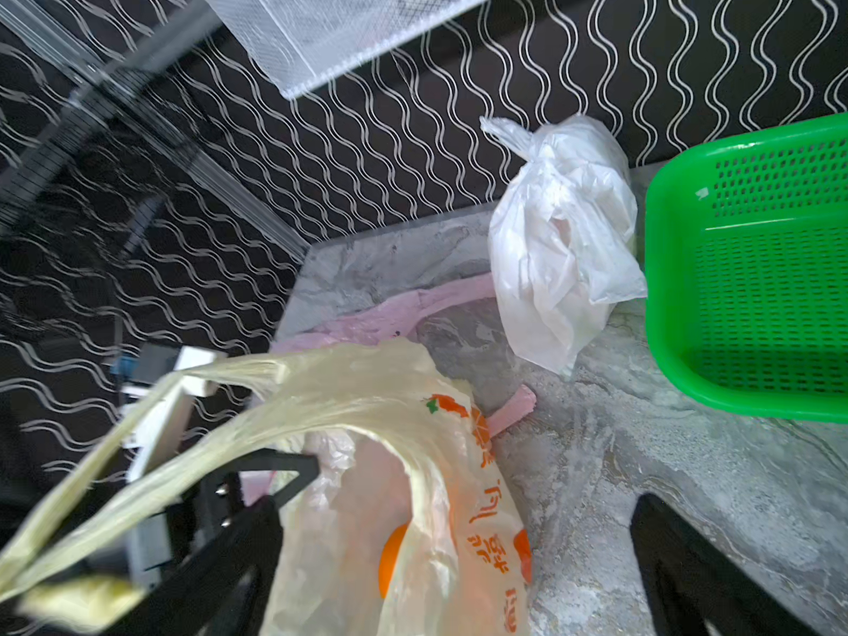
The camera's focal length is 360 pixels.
Prompt: What's the left-right and up-down distance between where the gripper is pointing and the bag at x=563, y=223? No need to be exact.
Response: Move the gripper 10 centimeters to the right and 0 centimeters up.

Prompt: left/right distance from the fingertips to the green perforated basket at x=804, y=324
No need to be exact.
Response: Looks like 34 centimeters to the right.

Prompt: How far away along the pointing direction is the green perforated basket from the gripper fingertips? No need to be exact.
Response: Estimated 26 centimeters.

Prompt: Is the gripper going to be short of the bag at x=563, y=223 even after moving 50 centimeters in the direction it points?
Response: No

